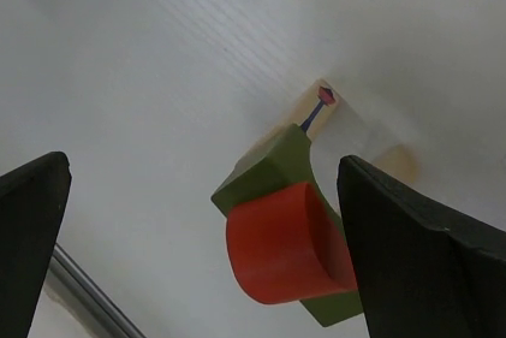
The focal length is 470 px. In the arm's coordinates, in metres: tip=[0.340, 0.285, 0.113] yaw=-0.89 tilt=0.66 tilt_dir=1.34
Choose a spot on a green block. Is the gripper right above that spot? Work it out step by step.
Green block: at (277, 165)
Spot straight below the gripper: (293, 78)
Error right in the image: about 0.022 m (as if seen from straight overhead; perspective puts the point's pixel left of the landing spot)
Error up in the image: about 0.000 m
Image right, in the arm's axes = (cos(yaw), sin(yaw)) = (cos(-0.89), sin(-0.89)) = (0.629, -0.777)
Image up, in the arm's axes = (-sin(yaw), cos(yaw)) = (0.777, 0.629)
Move = error right * image right + error up * image up = 0.022 * (0.629, -0.777) + 0.000 * (0.777, 0.629) = (0.014, -0.017) m
Target = tip + move = (0.340, 0.285) + (0.014, -0.017) = (0.354, 0.268) m
Distance to move = sqrt(0.014^2 + (-0.017)^2) = 0.022 m
Lined up (within 0.02 m)? 0.022 >= 0.02, so no
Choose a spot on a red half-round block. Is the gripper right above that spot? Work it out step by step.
Red half-round block: at (287, 253)
Spot straight below the gripper: (293, 78)
Error right in the image: about 0.032 m
Error up in the image: about -0.018 m
Image right, in the arm's axes = (cos(yaw), sin(yaw)) = (cos(-0.89), sin(-0.89)) = (0.629, -0.777)
Image up, in the arm's axes = (-sin(yaw), cos(yaw)) = (0.777, 0.629)
Move = error right * image right + error up * image up = 0.032 * (0.629, -0.777) + (-0.018) * (0.777, 0.629) = (0.006, -0.036) m
Target = tip + move = (0.340, 0.285) + (0.006, -0.036) = (0.346, 0.249) m
Distance to move = sqrt(0.006^2 + (-0.036)^2) = 0.036 m
Lined up (within 0.02 m)? 0.036 >= 0.02, so no
